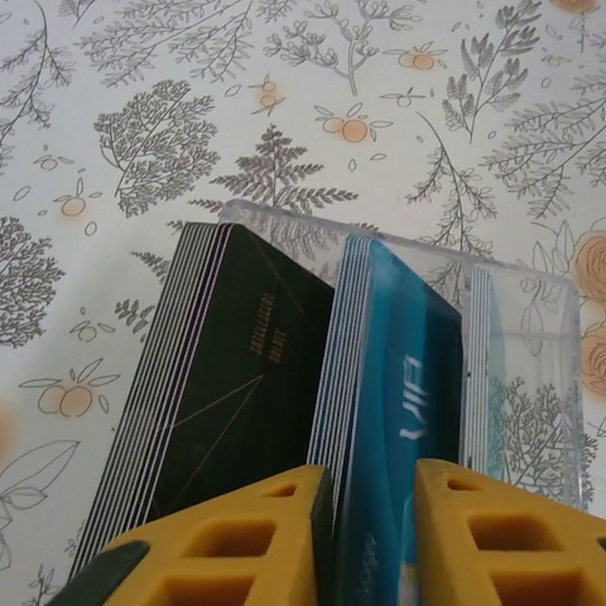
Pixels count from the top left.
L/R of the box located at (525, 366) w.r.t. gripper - Right.
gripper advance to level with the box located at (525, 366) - 84mm.
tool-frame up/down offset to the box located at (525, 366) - 26mm down.
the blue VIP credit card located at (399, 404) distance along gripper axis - 29mm.
